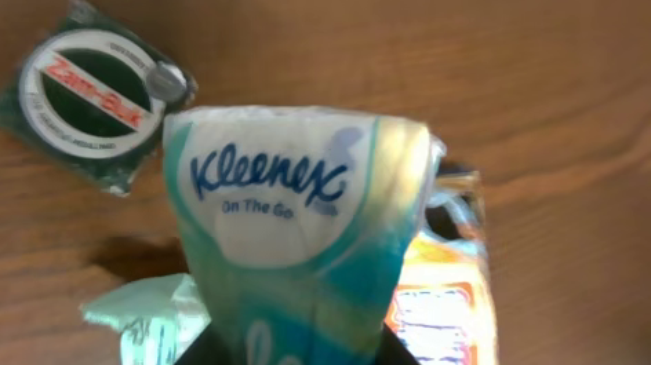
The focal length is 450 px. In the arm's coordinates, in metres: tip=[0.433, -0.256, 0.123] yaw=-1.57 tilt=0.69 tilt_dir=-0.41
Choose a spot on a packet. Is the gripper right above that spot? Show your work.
Packet: pixel (95, 88)
Where the gripper would land: (286, 335)
Error right in the image ≈ -0.053 m
Error up in the image ≈ 0.083 m
Image right, in the arm's axes = (cos(yaw), sin(yaw)) = (cos(-1.57), sin(-1.57)) = (0.001, -1.000)
Image up, in the arm's axes = (-sin(yaw), cos(yaw)) = (1.000, 0.001)
Move = error right × image right + error up × image up = -0.053 × (0.001, -1.000) + 0.083 × (1.000, 0.001) = (0.083, 0.053) m
Target = tip + move = (0.433, -0.256) + (0.083, 0.053) = (0.516, -0.203) m
Length of the move = √(0.083² + 0.053²) = 0.098 m
Lined up (within 0.02 m)? 0.098 ≥ 0.02, so no
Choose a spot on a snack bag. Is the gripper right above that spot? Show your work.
Snack bag: pixel (442, 313)
Where the gripper would land: (286, 335)
Error right in the image ≈ 0.092 m
Error up in the image ≈ -0.007 m (measured in the arm's xy plane; from this camera angle, the point appears above the landing spot)
Image right, in the arm's axes = (cos(yaw), sin(yaw)) = (cos(-1.57), sin(-1.57)) = (0.001, -1.000)
Image up, in the arm's axes = (-sin(yaw), cos(yaw)) = (1.000, 0.001)
Move = error right × image right + error up × image up = 0.092 × (0.001, -1.000) + (-0.007) × (1.000, 0.001) = (-0.007, -0.092) m
Target = tip + move = (0.433, -0.256) + (-0.007, -0.092) = (0.426, -0.348) m
Length of the move = √((-0.007)² + (-0.092)²) = 0.092 m
Lined up (within 0.02 m)? 0.092 ≥ 0.02, so no
